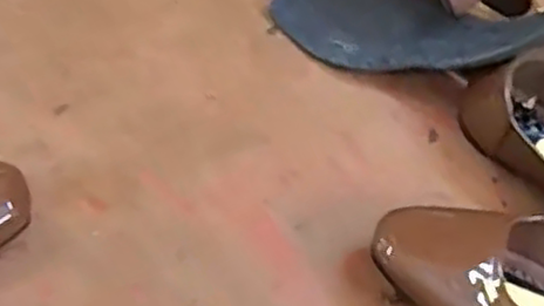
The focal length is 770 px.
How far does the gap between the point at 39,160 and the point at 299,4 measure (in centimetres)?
22.8

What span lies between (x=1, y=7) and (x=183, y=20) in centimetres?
13.3

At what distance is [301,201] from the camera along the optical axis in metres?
0.51

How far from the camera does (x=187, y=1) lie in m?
0.59

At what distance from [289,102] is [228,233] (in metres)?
0.12

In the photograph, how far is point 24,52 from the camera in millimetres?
556

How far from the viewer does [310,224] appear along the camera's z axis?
0.51 m

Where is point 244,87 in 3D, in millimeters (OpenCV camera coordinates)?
(-20, -48, 565)

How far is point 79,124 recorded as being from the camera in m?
0.53

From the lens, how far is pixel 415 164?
0.54 m

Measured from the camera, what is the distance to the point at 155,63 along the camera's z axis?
1.851 feet

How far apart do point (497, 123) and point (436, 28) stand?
92mm

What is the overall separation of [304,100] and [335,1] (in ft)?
0.28

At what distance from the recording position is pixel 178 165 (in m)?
0.52

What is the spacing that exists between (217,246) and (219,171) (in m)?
0.06

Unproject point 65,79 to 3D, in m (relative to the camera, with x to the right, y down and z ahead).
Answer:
(-0.146, -0.052, 0.546)

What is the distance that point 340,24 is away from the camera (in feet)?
1.91

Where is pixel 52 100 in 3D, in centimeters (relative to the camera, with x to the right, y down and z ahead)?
(-15.2, -3.6, 53.6)
